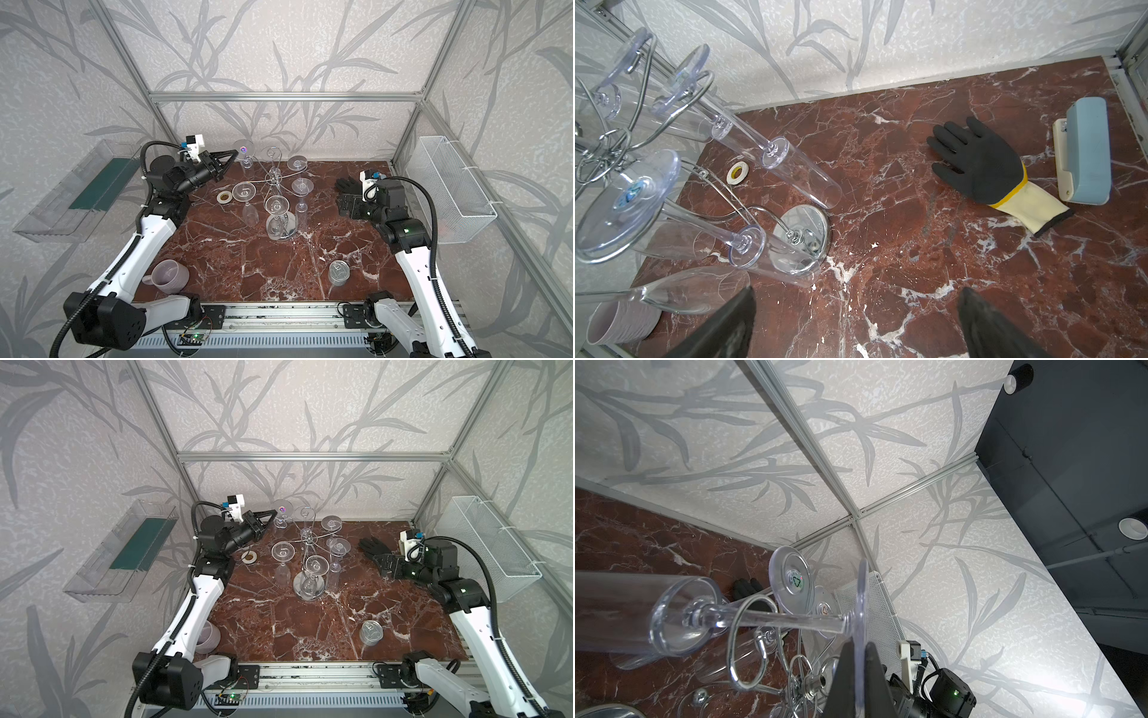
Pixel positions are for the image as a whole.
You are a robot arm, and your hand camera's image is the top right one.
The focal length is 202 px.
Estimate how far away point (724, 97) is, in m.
0.781
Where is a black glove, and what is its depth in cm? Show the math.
Position in the image: (978, 164)
Edge pixels: (978, 203), (1016, 153)
Size in the image = sqrt((1016 - 978)**2 + (203 - 153)**2) = 63 px
Real size ~ 10.3 cm
Depth = focal length * real size / size in the image = 202 * 10.3 / 63 = 33.0 cm
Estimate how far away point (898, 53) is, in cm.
51.2
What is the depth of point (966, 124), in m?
0.431
